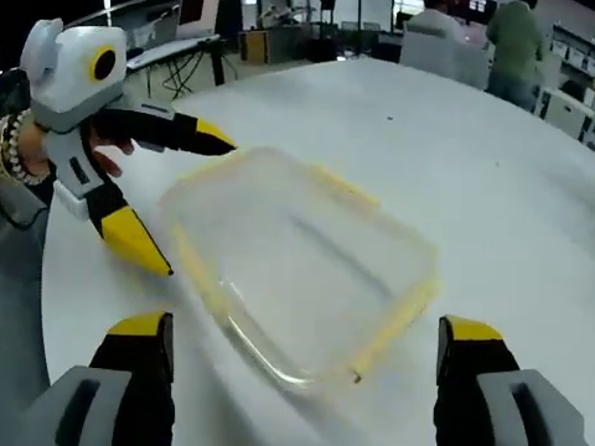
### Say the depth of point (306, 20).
168.6 inches

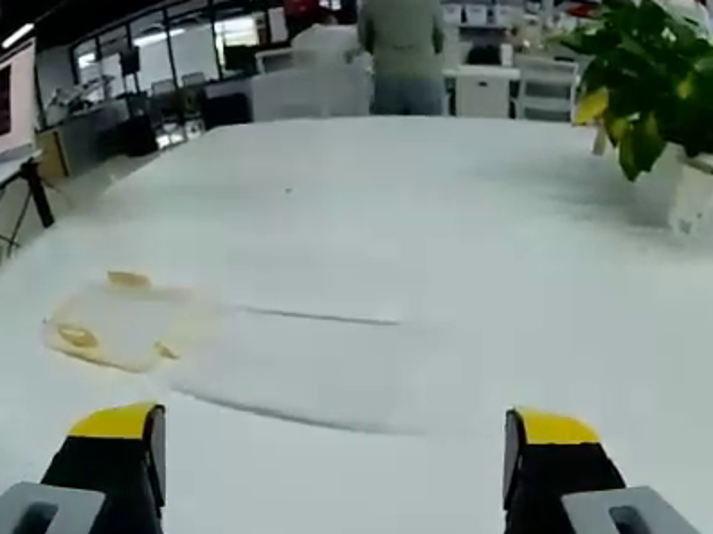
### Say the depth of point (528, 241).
16.7 inches

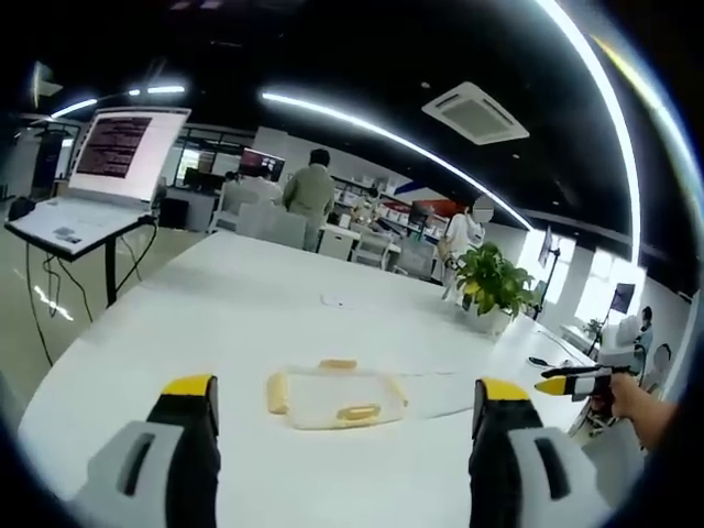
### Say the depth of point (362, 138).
189.0 inches

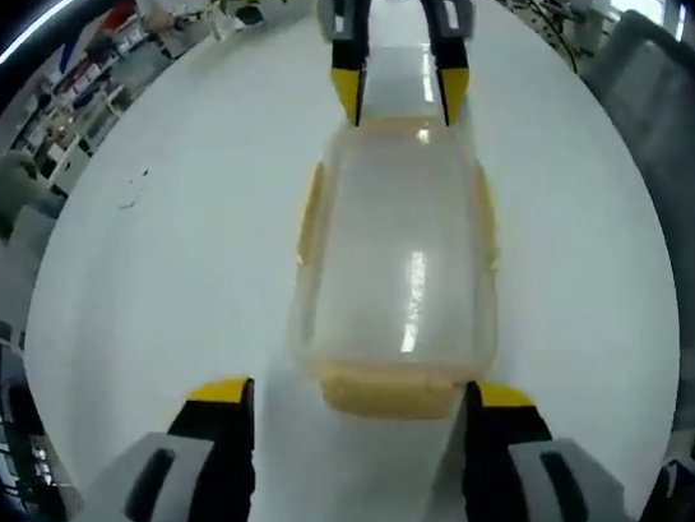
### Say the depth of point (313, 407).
5.1 inches

